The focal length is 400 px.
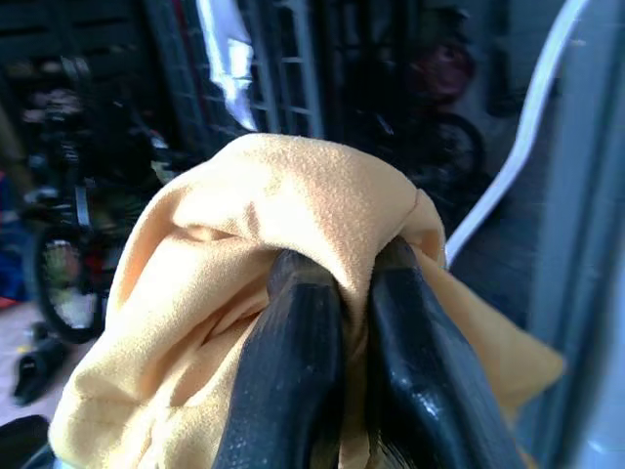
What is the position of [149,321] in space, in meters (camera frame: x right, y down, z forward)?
(-0.041, 0.024, 0.100)

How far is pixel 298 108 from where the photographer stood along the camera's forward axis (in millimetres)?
1077

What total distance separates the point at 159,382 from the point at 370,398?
63 millimetres

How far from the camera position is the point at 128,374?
0.102 meters

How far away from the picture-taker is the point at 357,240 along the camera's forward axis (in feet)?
0.230

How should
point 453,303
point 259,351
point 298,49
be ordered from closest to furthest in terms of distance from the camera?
point 259,351
point 453,303
point 298,49

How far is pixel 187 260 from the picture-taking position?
99 mm

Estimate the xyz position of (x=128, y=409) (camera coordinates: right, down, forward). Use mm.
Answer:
(-50, 49, 107)

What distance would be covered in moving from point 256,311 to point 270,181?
3.5 centimetres

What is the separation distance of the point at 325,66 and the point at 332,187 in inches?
39.25

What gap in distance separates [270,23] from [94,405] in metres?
1.078

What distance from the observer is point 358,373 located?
0.227 feet

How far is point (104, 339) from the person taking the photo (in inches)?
4.32

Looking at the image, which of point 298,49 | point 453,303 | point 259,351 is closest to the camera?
point 259,351

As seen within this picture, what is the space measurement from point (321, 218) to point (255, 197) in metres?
0.021

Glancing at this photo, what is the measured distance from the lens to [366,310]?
0.067 meters

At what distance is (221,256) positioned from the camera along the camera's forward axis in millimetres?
96

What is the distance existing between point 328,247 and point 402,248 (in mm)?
16

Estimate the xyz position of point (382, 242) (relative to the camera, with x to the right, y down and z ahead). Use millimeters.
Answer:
(13, 3, 74)

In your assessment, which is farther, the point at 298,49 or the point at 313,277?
the point at 298,49

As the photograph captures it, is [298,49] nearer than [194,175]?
No

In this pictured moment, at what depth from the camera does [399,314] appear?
6.1 cm

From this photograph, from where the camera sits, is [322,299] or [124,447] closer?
[322,299]
